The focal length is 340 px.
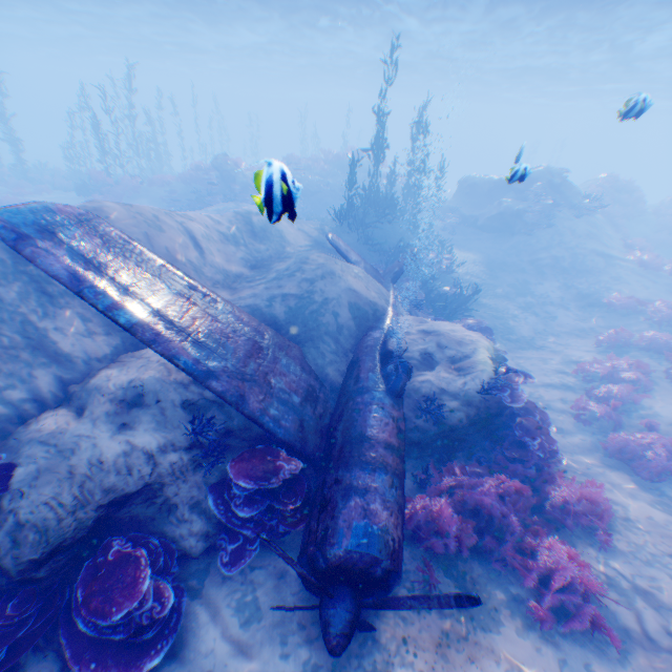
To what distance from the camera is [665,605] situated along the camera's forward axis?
5328 millimetres

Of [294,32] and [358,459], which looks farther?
[294,32]

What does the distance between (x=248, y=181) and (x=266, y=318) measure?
18383 millimetres

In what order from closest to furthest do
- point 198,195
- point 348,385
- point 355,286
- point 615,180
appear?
point 348,385, point 355,286, point 198,195, point 615,180

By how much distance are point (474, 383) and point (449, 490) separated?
250cm

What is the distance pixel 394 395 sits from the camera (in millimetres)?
6660

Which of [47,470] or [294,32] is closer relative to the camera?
[47,470]

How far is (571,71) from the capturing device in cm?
3284

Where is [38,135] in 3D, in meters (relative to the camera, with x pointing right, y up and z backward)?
(-70.10, 47.10, -79.12)

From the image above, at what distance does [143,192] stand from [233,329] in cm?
2168

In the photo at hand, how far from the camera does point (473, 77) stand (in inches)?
1548

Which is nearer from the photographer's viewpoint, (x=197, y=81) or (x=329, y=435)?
(x=329, y=435)

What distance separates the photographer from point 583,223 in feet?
65.2

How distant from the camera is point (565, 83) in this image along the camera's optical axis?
125ft

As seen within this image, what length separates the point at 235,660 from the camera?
4258 mm

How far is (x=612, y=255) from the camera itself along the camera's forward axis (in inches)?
730

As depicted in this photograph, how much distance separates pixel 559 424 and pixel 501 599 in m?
6.55

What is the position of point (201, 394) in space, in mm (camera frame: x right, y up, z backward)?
(-2511, -1085, -6254)

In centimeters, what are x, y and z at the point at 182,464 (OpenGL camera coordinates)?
(-246, -205, -537)

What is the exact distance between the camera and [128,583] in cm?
396

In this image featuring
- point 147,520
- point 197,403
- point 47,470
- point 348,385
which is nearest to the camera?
point 47,470

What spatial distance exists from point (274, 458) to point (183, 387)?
2.21m

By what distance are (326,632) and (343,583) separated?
56cm
